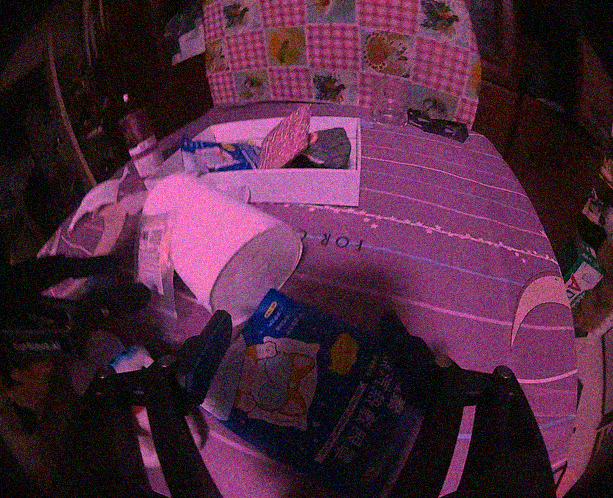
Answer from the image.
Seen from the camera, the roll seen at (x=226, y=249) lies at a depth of 122 millimeters.
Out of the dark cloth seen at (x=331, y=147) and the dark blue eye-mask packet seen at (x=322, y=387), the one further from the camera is the dark cloth.
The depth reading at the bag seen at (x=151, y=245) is 149 millimeters.
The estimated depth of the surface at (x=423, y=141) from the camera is 341 millimeters.
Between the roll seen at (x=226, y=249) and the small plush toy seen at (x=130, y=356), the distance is 91 millimeters.
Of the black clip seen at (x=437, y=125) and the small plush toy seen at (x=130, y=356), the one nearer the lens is the small plush toy.
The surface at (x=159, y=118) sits 735 millimeters from the camera.
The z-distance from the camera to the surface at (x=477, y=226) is 196 millimeters.
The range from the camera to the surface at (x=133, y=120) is 265 millimeters.
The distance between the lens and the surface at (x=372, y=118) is 431 millimeters.
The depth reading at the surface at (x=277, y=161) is 217 millimeters.
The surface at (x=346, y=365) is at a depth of 124 millimeters.
